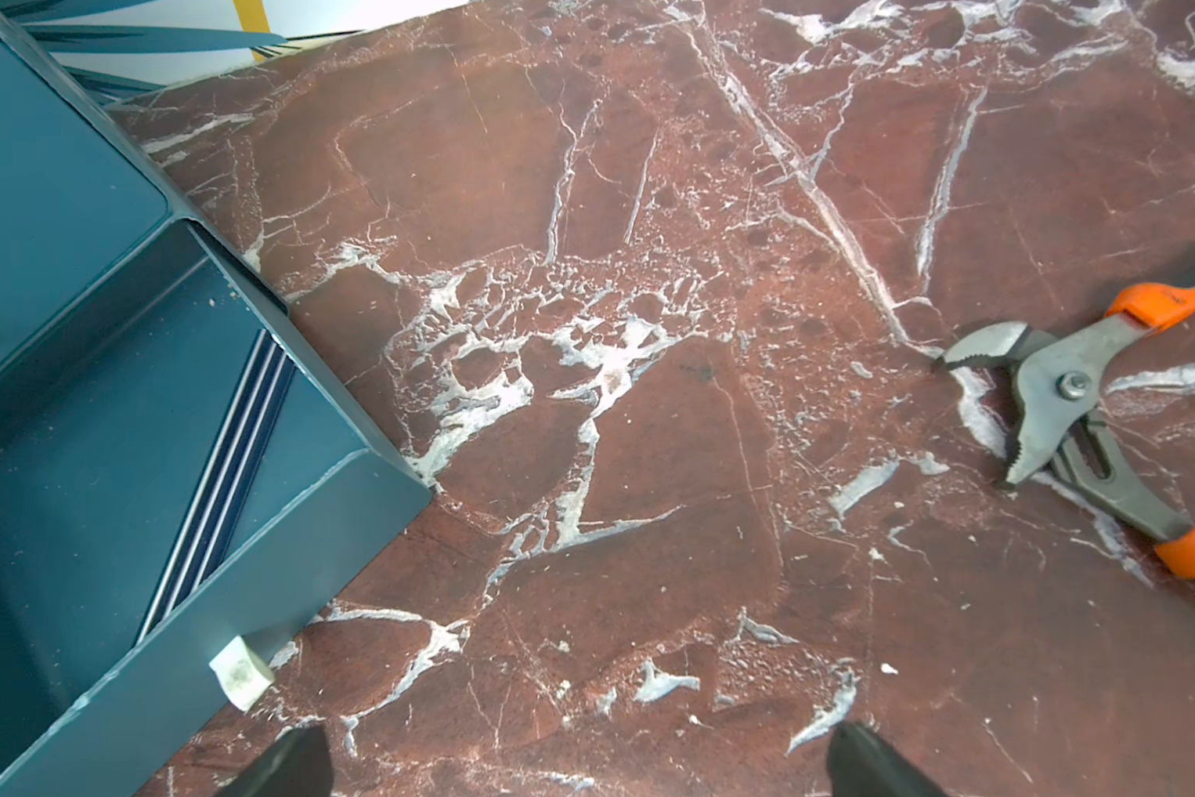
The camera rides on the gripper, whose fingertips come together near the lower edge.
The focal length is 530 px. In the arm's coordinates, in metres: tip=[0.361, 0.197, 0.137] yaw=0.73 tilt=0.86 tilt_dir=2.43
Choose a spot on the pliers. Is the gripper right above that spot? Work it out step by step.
Pliers: pixel (1055, 396)
Spot straight below the gripper: (623, 716)
Offset right in the image ≈ 0.175 m
Offset up in the image ≈ 0.110 m
Image right, in the arm's axes = (cos(yaw), sin(yaw)) = (cos(0.73), sin(0.73)) = (0.745, 0.667)
Image up, in the arm's axes = (-sin(yaw), cos(yaw)) = (-0.667, 0.745)
Move = offset right · image right + offset up · image up = 0.175 · (0.745, 0.667) + 0.110 · (-0.667, 0.745) = (0.057, 0.199) m
Target = tip + move = (0.361, 0.197) + (0.057, 0.199) = (0.418, 0.396) m
Distance to move = √(0.057² + 0.199²) = 0.207 m
Lined up (within 0.02 m)? 0.207 ≥ 0.02, so no
